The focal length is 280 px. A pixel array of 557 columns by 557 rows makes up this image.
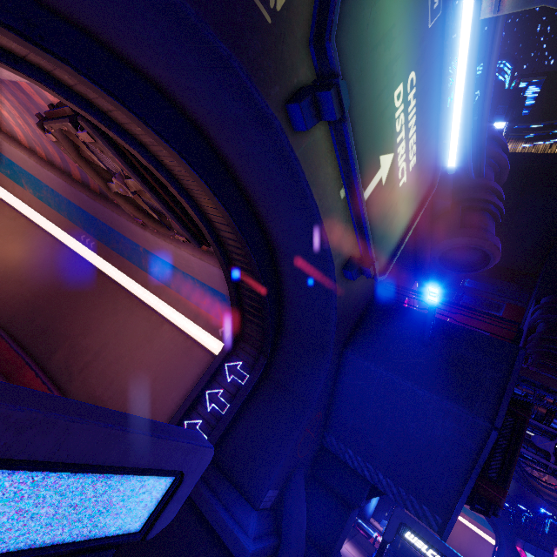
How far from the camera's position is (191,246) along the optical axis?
1424 centimetres

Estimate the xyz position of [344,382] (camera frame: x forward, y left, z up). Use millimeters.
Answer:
(11148, -2630, -4163)

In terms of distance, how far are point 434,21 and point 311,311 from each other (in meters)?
8.71

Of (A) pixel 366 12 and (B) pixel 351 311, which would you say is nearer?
(A) pixel 366 12

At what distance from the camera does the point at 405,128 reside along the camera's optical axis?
24.7ft

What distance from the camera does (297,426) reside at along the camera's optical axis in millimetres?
10297

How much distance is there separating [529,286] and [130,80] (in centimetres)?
8500

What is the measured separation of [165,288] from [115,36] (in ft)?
44.9

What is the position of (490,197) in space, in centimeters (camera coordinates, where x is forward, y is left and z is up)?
(1215, -924, 351)

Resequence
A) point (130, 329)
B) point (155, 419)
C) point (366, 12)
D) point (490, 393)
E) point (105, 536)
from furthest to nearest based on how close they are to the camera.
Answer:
point (130, 329), point (155, 419), point (490, 393), point (366, 12), point (105, 536)

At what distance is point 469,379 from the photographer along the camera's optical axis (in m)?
8.88

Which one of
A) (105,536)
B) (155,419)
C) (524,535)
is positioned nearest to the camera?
(105,536)

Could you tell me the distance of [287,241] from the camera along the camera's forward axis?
880cm

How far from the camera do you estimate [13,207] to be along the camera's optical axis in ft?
69.8

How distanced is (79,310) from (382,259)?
61.1 ft

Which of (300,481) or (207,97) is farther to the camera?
(300,481)

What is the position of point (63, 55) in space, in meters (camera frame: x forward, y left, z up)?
(4.51, 3.48, 3.62)

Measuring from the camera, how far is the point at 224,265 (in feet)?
37.3

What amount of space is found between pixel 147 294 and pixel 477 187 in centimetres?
1900

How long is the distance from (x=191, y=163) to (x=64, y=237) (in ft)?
64.8

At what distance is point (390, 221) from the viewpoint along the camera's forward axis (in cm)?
880

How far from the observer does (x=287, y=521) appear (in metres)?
9.98

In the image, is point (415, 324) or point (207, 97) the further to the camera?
point (415, 324)
